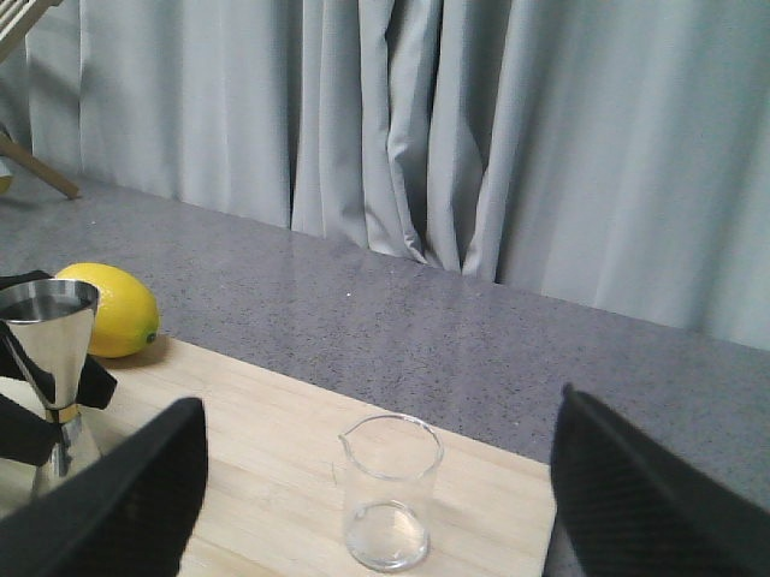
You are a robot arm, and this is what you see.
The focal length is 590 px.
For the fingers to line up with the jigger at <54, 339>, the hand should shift 154 millimeters to the left.
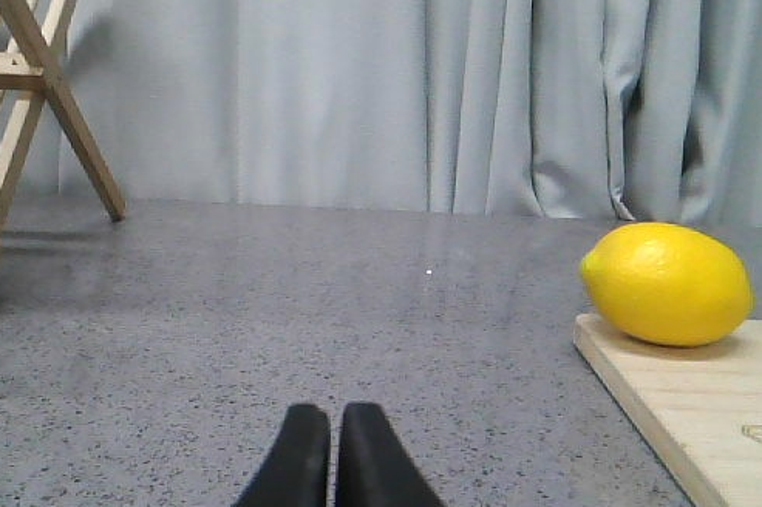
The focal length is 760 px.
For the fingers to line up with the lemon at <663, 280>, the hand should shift 161 millimeters to the right.
